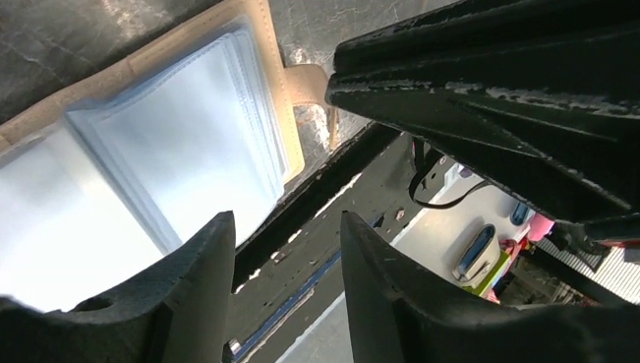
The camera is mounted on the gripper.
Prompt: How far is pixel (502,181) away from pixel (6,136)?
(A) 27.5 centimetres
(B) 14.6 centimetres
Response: (B)

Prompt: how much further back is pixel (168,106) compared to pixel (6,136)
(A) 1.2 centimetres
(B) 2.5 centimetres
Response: (B)

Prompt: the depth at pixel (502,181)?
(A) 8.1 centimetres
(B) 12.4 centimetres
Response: (B)

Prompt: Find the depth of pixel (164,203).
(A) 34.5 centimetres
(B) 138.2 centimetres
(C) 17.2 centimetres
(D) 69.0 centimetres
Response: (C)

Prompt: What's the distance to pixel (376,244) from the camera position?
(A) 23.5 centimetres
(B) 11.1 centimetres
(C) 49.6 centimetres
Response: (B)

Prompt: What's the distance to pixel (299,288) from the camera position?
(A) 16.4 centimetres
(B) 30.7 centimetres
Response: (B)

